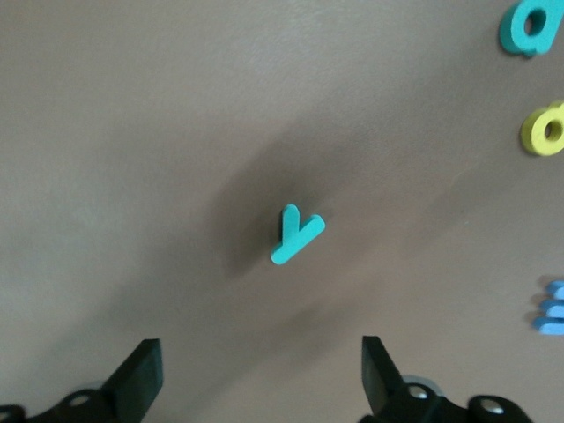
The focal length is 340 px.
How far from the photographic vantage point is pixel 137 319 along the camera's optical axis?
0.653 feet

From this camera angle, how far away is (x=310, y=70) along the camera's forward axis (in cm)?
16.5

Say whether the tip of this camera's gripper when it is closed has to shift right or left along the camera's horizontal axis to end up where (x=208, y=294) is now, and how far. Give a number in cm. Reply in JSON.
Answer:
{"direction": "left", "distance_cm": 3.4}

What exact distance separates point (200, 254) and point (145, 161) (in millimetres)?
57

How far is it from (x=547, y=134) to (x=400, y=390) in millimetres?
168

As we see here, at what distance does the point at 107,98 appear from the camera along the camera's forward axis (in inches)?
6.29

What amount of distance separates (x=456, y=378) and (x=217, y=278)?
0.182 metres

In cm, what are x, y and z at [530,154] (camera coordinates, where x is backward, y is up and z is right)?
(-19.0, 3.4, 13.7)

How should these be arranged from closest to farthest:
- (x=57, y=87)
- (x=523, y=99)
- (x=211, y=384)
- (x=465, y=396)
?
(x=57, y=87) < (x=523, y=99) < (x=211, y=384) < (x=465, y=396)

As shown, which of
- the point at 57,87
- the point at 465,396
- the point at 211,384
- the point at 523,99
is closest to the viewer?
the point at 57,87

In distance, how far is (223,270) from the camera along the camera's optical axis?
194mm

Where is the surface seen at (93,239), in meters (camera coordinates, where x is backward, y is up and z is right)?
(-0.181, -0.013, -0.102)

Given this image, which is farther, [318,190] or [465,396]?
[465,396]

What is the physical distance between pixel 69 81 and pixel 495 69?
208mm

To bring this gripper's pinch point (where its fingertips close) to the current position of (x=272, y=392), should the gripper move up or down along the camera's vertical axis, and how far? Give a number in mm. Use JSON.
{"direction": "down", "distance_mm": 56}

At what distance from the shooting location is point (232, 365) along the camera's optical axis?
0.216m

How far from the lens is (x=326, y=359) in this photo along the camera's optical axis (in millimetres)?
221

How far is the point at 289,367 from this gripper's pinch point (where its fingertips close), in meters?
0.068

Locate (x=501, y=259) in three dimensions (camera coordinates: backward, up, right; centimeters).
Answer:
(-21.0, -2.7, 13.4)

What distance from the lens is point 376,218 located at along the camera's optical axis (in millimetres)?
193

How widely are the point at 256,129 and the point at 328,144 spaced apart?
38 millimetres

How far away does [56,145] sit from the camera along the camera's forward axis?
164 millimetres

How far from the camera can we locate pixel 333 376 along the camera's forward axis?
0.743 ft

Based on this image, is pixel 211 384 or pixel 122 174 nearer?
pixel 122 174

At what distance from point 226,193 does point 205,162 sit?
19 mm

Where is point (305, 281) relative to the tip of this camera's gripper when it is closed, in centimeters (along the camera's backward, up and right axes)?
(-3.7, 2.3, 2.2)

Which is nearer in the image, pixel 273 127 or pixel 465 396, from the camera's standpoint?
pixel 273 127
